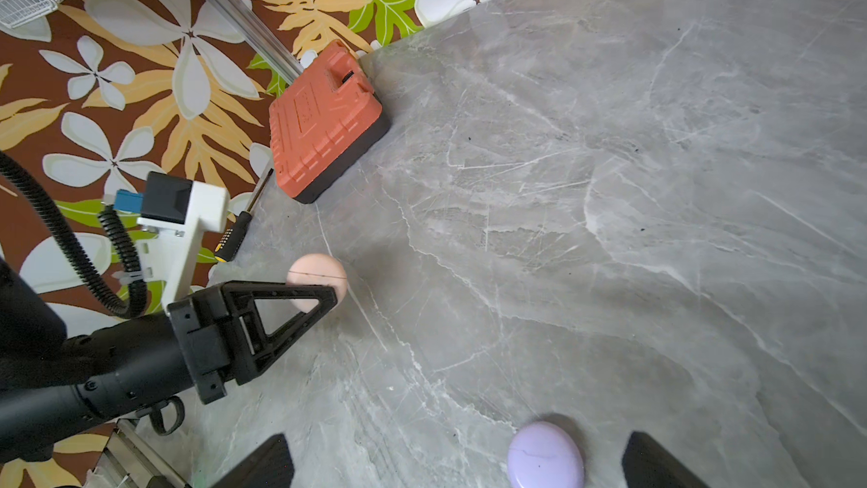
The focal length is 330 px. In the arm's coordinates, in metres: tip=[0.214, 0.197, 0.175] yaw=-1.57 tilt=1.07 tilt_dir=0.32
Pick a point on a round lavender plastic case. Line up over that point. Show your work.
Round lavender plastic case: at (543, 459)
Spot straight below the gripper: (571, 463)
Gap right in the image: about -0.016 m
Gap up in the image: about 0.002 m
Image right, in the arm's axes = (cos(yaw), sin(yaw)) = (cos(-1.57), sin(-1.57)) = (0.001, -1.000)
Image up, in the arm's axes = (-sin(yaw), cos(yaw)) = (1.000, 0.001)
Move = gap right * image right + gap up * image up = -0.016 * (0.001, -1.000) + 0.002 * (1.000, 0.001) = (0.002, 0.016) m
New position = tip + move = (0.214, 0.197) + (0.002, 0.016) = (0.216, 0.213) m
Length of the move = sqrt(0.002^2 + 0.016^2) = 0.016 m
Lined up before moving (within 0.02 m)? 0.016 < 0.02, so yes
